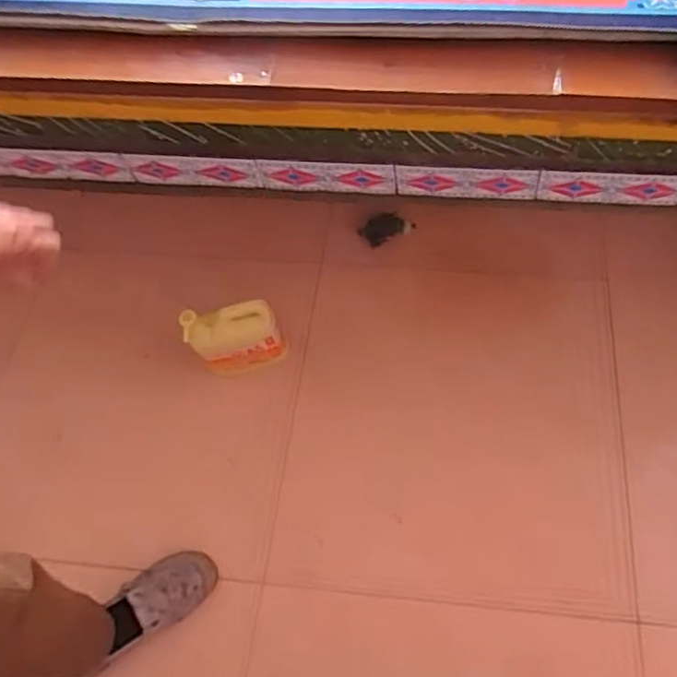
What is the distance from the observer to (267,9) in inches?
29.66

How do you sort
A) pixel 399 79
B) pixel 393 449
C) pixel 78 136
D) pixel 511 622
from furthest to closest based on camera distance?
1. pixel 393 449
2. pixel 511 622
3. pixel 78 136
4. pixel 399 79

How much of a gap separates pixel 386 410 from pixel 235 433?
0.954 ft

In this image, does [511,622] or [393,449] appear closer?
[511,622]

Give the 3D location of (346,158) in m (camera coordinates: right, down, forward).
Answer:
(0.014, -0.252, 0.851)

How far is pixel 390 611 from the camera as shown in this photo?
3.611 feet

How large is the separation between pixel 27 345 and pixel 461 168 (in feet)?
3.347

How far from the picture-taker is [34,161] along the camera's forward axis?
3.174 ft

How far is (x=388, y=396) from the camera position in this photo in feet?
4.231

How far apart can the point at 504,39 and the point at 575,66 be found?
0.089 m

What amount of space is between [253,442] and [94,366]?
0.369 metres

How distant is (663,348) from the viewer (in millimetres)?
1271

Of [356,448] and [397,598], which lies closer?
[397,598]

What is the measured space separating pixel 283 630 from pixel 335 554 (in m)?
0.129

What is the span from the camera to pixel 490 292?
1284 millimetres

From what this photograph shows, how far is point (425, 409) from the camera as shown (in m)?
1.272

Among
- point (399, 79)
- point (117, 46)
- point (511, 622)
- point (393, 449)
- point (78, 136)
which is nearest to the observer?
point (399, 79)

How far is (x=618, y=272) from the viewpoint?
1.292m

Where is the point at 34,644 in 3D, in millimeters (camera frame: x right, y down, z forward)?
(-336, 331, 846)

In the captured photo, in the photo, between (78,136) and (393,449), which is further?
(393,449)

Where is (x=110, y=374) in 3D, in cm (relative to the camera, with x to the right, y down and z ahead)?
(-44.8, 5.4, 137.5)

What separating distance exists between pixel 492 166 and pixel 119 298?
34.45 inches

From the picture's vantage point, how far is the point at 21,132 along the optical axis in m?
0.934
